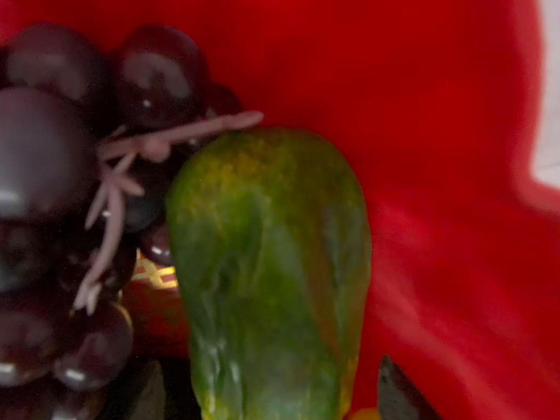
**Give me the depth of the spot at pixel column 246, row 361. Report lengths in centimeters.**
7.4

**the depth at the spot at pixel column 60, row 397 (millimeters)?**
102

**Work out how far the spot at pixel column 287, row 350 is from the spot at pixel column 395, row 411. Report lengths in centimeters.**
3.4

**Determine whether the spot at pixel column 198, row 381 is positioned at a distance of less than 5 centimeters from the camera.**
No

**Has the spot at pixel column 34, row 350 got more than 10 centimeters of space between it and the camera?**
No

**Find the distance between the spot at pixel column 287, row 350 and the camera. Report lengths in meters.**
0.072

